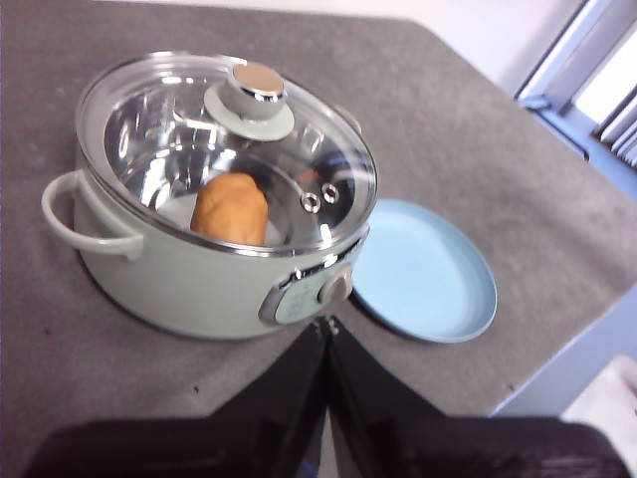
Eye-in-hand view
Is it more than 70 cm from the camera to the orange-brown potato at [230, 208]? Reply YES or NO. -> NO.
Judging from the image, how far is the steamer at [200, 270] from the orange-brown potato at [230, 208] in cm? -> ~7.5 cm.
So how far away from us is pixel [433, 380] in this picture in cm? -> ~44.7 cm.
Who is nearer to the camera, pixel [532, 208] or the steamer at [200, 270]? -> The steamer at [200, 270].
